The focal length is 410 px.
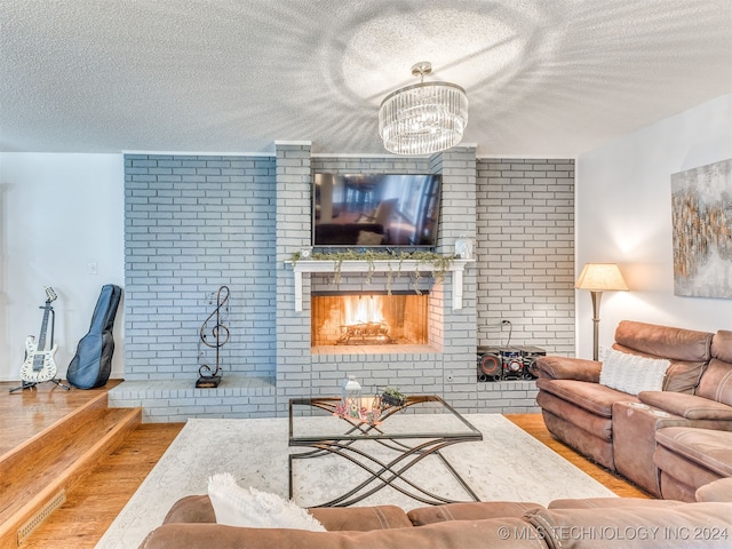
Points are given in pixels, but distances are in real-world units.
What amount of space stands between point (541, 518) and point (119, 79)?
9.58 feet

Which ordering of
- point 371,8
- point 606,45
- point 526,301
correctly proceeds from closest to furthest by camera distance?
point 371,8 < point 606,45 < point 526,301

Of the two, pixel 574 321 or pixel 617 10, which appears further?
pixel 574 321

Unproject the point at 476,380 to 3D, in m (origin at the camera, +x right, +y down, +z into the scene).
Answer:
(1.04, 0.99, 3.83)

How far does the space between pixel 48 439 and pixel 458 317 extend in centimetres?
320

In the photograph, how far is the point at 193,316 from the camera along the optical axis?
3.96 meters

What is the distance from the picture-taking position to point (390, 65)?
2.25 metres

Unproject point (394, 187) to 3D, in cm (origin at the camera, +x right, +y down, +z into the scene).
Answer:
(26, -82, 382)

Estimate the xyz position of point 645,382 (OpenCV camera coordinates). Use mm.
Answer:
(1838, 710, 2684)

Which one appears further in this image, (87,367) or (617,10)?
(87,367)

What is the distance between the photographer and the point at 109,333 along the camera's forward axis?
12.2 ft

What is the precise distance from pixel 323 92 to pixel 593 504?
8.19 ft

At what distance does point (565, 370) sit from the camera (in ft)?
10.2

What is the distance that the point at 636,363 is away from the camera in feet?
9.17

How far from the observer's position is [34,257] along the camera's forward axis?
3893 mm

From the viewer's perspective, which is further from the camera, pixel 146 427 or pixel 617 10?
pixel 146 427

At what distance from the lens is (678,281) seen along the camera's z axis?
2.97 metres

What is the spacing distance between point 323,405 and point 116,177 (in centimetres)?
310

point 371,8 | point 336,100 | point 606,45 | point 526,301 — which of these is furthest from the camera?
point 526,301

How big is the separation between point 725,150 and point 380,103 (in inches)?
90.3

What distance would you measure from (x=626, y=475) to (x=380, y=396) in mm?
1533

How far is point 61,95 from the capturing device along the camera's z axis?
2.63m

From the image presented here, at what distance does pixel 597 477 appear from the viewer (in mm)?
2562
